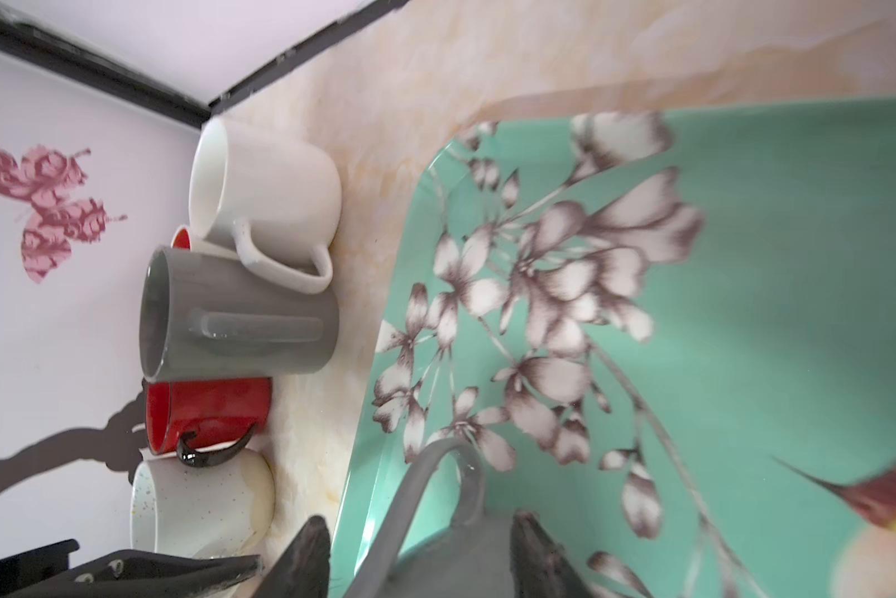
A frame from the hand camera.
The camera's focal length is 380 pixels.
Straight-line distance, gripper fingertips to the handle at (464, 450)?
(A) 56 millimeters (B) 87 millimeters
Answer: B
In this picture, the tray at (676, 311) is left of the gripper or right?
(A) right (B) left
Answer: A
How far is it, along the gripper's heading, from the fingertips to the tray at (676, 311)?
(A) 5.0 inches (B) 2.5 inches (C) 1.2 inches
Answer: B
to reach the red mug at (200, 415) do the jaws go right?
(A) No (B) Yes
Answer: A
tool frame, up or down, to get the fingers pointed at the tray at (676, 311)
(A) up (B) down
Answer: A
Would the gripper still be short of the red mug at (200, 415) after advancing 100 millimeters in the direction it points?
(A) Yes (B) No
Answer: A
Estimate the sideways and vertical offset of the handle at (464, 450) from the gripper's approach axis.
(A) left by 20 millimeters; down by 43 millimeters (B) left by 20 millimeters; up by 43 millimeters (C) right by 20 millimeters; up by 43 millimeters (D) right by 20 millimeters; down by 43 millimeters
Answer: D
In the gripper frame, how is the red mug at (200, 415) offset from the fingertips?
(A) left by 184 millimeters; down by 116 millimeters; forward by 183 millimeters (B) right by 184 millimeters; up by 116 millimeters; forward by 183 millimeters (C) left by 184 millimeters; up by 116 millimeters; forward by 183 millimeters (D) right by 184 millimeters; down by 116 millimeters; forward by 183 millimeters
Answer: A
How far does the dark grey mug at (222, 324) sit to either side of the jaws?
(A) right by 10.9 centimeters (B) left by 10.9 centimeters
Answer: B
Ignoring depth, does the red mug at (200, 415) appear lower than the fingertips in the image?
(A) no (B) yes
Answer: A
